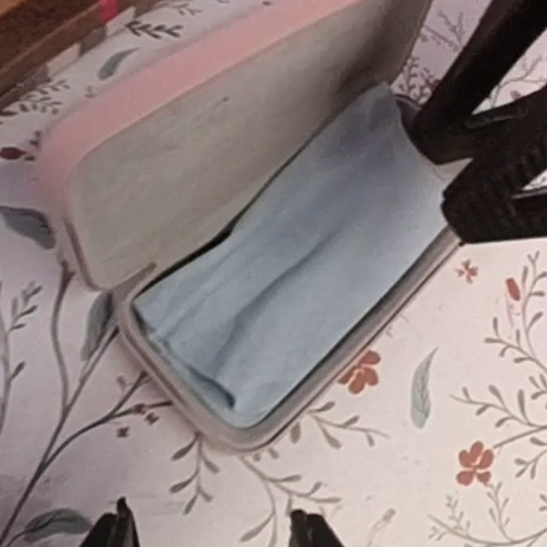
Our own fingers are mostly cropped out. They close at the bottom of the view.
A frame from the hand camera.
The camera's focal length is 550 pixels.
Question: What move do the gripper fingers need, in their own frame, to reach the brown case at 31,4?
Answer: 70 mm left, 96 mm up and 150 mm forward

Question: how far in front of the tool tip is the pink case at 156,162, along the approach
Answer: Around 74 mm

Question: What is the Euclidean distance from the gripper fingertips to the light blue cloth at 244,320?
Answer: Around 94 mm

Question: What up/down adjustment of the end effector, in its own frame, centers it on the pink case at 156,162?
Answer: 50 mm up

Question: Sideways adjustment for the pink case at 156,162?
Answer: 14 mm left

